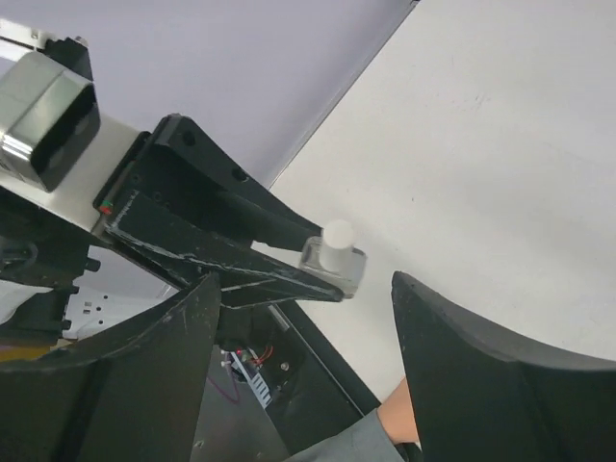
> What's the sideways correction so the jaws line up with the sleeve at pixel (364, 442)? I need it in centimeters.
right by 7.4
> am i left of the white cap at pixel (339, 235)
Yes
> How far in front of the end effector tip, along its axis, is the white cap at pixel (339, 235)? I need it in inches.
1.2
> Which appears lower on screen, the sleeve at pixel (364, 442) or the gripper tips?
The sleeve at pixel (364, 442)
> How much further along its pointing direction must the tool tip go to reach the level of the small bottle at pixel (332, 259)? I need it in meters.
0.028
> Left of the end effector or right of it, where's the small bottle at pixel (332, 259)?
right
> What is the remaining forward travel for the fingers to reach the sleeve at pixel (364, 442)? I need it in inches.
0.8
